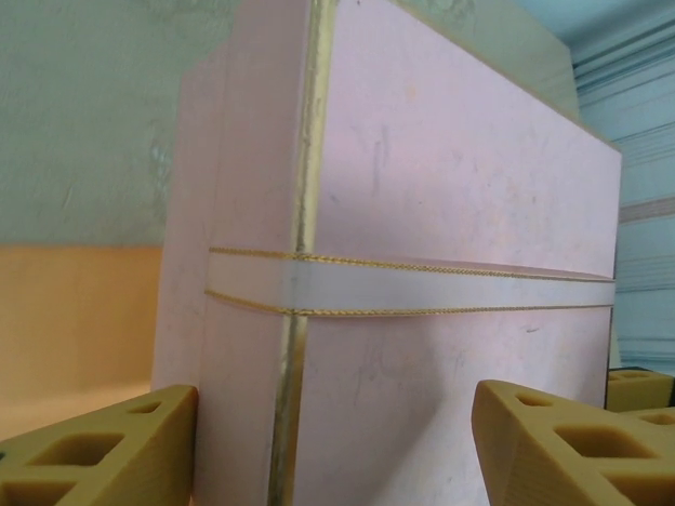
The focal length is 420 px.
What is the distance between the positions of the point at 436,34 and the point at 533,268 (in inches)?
2.73

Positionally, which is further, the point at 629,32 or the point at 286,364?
the point at 629,32

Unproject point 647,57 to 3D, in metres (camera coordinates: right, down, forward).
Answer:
(0.470, -0.296, 0.634)

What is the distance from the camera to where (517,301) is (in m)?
0.113

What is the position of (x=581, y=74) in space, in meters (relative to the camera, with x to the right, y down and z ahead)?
(0.408, -0.299, 0.698)

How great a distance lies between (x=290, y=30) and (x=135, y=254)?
0.153 m

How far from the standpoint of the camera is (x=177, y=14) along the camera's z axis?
0.222 meters

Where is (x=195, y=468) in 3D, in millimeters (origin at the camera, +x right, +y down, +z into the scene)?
(-29, 44, 86)

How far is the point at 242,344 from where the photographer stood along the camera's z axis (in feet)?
0.249

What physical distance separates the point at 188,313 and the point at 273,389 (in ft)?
0.138

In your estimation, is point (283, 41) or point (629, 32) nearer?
point (283, 41)

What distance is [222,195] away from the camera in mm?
88

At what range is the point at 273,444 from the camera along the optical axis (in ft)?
0.222

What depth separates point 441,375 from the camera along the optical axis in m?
0.094

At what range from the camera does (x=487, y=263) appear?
0.104m

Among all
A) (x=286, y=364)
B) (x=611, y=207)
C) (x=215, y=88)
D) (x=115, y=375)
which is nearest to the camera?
(x=286, y=364)

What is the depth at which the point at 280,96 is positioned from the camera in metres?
0.072

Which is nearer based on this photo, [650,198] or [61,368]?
[61,368]

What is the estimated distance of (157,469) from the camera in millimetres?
71

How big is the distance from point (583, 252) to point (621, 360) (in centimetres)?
64.7

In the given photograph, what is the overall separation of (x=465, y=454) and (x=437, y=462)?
1.1 cm

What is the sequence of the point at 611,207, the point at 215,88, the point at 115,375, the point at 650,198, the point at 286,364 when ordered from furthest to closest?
1. the point at 650,198
2. the point at 115,375
3. the point at 611,207
4. the point at 215,88
5. the point at 286,364

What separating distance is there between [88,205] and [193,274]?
114 millimetres
